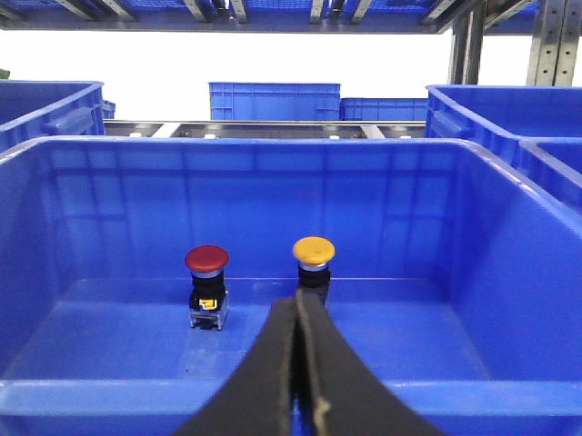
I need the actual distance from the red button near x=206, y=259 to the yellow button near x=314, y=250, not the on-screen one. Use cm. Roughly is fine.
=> Around 10 cm.
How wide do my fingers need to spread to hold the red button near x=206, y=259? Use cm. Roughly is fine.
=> Around 4 cm.
